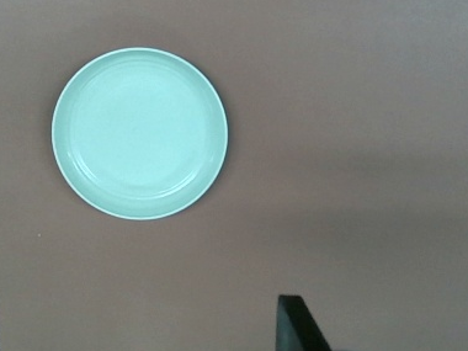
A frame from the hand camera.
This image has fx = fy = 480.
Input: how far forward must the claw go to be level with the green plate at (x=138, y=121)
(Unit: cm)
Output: Approximately 39.8 centimetres.
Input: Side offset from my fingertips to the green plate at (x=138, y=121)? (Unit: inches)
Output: Left by 1.0 inches.
